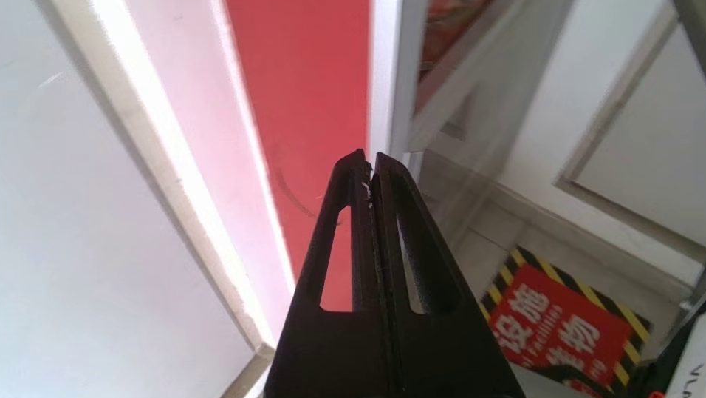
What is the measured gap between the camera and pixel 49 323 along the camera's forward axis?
48.3cm

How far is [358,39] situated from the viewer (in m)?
0.351

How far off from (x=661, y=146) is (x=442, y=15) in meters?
0.802

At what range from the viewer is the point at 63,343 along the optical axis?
51.6 centimetres

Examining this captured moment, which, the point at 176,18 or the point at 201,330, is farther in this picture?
the point at 201,330

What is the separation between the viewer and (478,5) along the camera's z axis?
1.758ft

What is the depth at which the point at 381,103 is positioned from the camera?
0.390 meters

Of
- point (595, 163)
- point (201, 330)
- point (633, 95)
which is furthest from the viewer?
point (595, 163)

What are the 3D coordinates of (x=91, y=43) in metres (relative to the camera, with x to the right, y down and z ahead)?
(-0.212, -0.126, 0.373)

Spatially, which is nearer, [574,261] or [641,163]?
[641,163]

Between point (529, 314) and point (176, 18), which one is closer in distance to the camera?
point (176, 18)

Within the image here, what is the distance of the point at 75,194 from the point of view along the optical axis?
0.432 m

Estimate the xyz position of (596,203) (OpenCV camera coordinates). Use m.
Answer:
(0.638, 0.012, 1.299)

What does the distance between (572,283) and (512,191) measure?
30.2 centimetres

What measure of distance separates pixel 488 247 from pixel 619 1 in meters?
0.742

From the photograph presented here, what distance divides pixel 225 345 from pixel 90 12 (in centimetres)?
68.7

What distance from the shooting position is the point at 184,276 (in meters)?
0.660

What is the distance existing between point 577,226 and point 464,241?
12.29 inches

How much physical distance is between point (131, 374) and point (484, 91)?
626 mm

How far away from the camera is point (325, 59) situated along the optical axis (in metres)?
0.390

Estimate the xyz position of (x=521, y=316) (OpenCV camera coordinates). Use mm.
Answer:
(453, 317, 1327)

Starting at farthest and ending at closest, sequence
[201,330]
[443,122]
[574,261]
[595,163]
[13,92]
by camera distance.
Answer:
[574,261] > [595,163] > [201,330] > [443,122] > [13,92]

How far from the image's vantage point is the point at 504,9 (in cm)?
54.1
